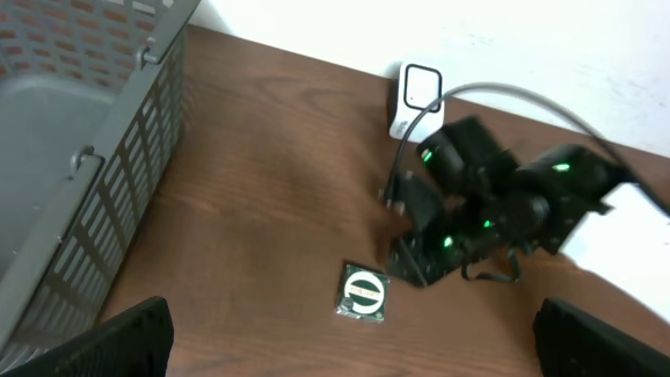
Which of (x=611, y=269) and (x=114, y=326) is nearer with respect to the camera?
(x=114, y=326)

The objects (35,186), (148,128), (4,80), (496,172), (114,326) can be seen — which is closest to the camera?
(114,326)

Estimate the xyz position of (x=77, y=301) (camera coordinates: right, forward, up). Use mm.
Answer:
(-228, 339, -99)

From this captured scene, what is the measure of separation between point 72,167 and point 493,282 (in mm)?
572

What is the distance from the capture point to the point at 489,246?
35.4 cm

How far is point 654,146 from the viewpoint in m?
0.851

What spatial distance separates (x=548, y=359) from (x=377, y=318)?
456mm

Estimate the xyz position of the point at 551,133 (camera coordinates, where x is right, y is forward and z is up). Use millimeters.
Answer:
(476, 804, 120)

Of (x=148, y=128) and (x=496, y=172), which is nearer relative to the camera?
(x=496, y=172)

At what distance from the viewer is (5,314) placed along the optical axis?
0.716ft

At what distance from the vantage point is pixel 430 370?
0.507m

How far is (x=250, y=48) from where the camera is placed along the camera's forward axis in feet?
2.296

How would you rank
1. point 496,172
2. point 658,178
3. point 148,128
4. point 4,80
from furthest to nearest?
point 658,178 > point 4,80 > point 148,128 > point 496,172

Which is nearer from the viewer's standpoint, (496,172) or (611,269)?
(611,269)

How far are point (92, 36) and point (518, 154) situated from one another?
0.744 metres

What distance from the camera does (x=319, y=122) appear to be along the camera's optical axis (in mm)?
659

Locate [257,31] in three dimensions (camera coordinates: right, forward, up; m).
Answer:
(-0.141, 0.694, 0.288)

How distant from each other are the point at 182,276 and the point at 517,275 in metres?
0.500

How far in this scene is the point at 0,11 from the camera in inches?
18.51

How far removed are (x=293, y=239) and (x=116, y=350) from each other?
469mm

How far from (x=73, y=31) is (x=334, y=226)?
1.419 ft

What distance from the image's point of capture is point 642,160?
2.767 ft

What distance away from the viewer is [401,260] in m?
0.445
